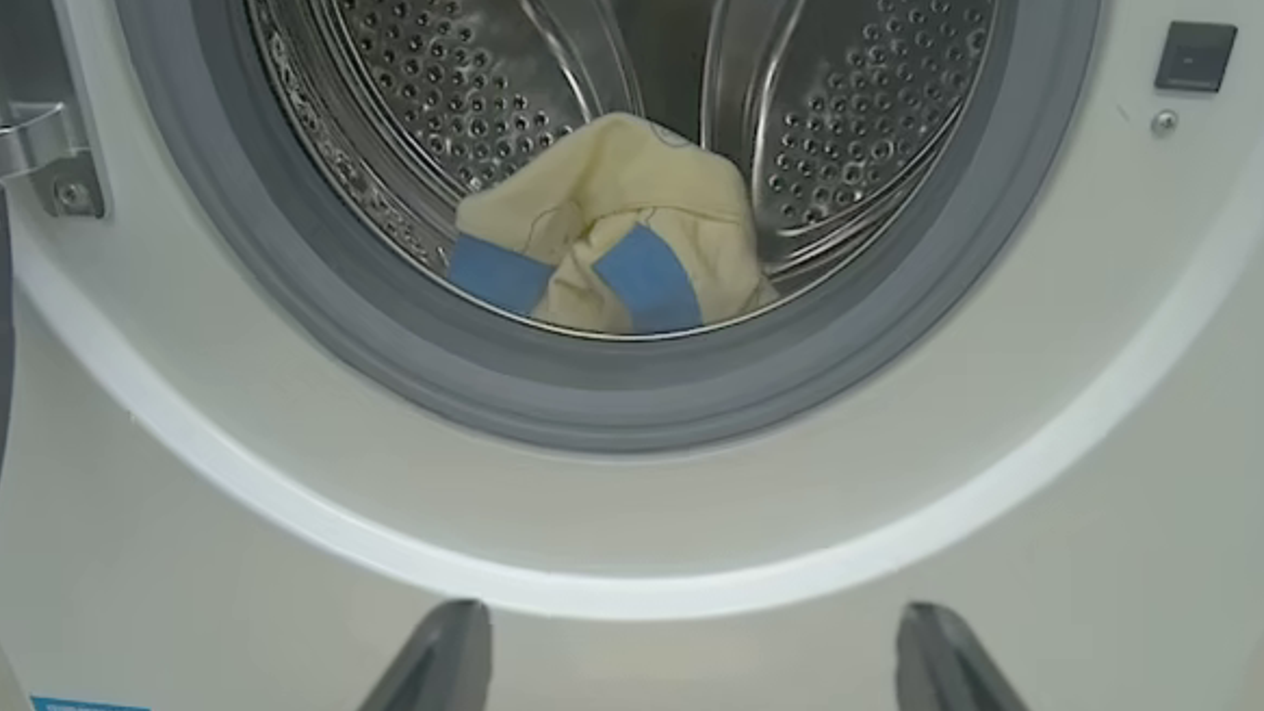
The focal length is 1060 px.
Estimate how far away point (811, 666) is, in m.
0.489
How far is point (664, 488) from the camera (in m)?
0.465
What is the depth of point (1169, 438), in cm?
41.1
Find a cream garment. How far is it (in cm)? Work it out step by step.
Location: (608, 246)
Opposite edges: (458, 224), (751, 224)
Apparent size = 751 − 458 = 293 px
Physical size ≈ 13.8 cm
Depth = focal length × physical size ÷ apparent size = 1060 × 13.8 ÷ 293 = 49.9 cm
